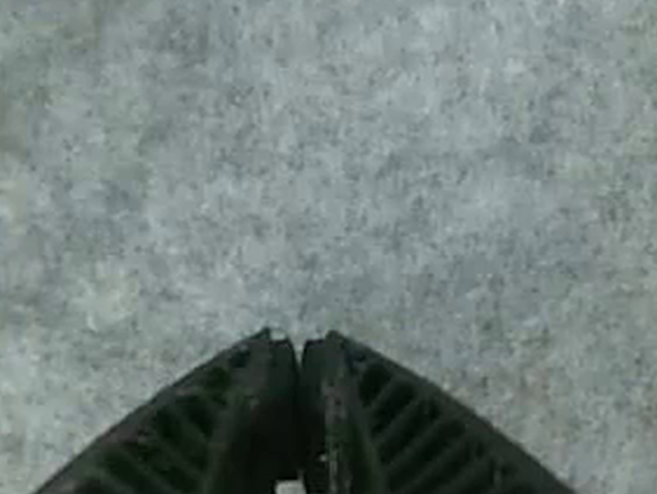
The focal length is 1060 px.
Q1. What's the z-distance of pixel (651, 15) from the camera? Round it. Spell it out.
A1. Six inches.

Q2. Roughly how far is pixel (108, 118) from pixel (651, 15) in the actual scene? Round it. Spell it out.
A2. Three inches.

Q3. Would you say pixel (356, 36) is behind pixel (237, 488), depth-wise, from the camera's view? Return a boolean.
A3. True

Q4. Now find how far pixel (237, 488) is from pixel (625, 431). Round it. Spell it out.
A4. Two inches.

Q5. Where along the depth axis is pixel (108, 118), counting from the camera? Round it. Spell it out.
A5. Five inches.

